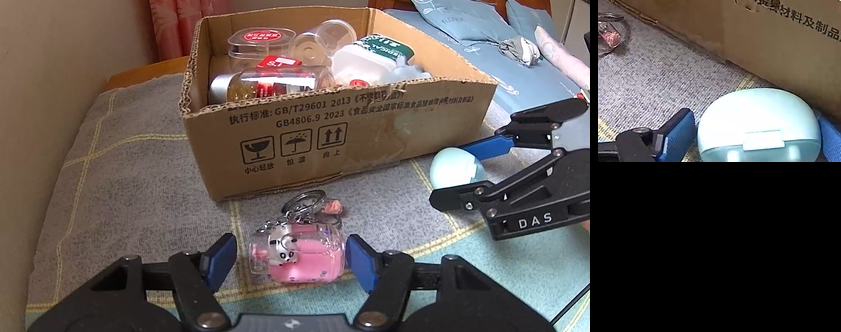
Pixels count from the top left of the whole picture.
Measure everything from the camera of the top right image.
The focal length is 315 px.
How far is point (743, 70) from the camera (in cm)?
18.7
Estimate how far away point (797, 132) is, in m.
0.12
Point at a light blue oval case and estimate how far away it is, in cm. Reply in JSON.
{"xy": [759, 137], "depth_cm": 12.2}
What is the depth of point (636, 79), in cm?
17.8
